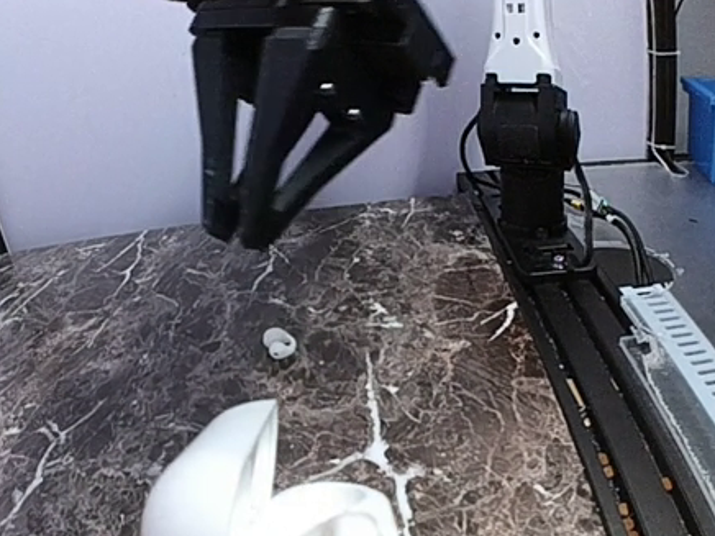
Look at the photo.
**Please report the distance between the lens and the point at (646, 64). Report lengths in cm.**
66.2

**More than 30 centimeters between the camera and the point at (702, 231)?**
yes

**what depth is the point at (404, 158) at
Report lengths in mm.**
732

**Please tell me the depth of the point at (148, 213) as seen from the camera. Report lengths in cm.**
76.8

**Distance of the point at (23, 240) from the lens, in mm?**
798

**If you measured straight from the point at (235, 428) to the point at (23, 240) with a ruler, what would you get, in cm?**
88.1

